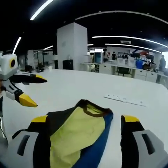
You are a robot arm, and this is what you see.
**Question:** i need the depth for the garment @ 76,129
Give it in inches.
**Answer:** The depth of the garment @ 76,129 is 9.1 inches.

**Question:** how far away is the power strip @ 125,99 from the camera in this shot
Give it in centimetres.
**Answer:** Seen from the camera, the power strip @ 125,99 lies at a depth of 41.0 centimetres.

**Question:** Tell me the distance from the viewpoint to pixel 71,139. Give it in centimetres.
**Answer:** Pixel 71,139 sits 17.6 centimetres from the camera.

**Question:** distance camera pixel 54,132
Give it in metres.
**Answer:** The camera sees pixel 54,132 at a depth of 0.191 metres.

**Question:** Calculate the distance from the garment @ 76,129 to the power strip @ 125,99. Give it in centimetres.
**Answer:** The 3D distance between the garment @ 76,129 and the power strip @ 125,99 comes to 34.8 centimetres.

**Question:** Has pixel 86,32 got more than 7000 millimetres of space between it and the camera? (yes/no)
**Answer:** No.

